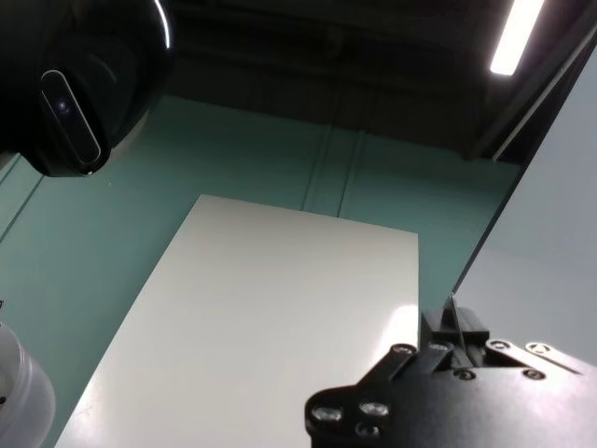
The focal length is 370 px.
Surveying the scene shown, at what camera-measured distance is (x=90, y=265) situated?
1.28 metres

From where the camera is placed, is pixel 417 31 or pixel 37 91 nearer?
pixel 37 91

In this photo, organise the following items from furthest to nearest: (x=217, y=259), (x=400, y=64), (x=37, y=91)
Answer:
(x=400, y=64) → (x=217, y=259) → (x=37, y=91)

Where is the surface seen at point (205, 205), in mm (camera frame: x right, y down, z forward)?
(-342, -75, 1357)

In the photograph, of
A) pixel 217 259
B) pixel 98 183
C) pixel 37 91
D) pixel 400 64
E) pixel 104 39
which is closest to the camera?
pixel 37 91

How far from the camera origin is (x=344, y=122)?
1775 millimetres

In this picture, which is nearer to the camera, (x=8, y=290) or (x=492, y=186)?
(x=8, y=290)

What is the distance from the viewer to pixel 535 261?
47.0cm

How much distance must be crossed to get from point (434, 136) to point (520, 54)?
0.51 meters

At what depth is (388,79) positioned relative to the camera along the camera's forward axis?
1.82 metres

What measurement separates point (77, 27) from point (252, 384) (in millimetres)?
897

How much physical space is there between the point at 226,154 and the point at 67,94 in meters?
1.37

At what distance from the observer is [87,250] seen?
4.312 ft

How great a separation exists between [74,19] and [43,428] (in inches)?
14.57

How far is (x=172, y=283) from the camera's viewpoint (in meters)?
1.14

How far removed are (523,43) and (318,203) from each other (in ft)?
3.02

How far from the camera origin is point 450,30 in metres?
1.59

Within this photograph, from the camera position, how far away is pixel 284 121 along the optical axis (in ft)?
5.76

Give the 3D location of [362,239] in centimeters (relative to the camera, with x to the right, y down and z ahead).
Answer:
(22.8, 4.7, 131.7)

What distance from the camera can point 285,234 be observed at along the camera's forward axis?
1.30 m

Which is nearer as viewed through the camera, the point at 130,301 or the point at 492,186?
the point at 130,301

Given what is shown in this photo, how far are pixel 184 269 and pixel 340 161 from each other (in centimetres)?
83.2

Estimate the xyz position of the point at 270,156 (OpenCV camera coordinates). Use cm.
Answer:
(-12.5, -30.7, 162.4)
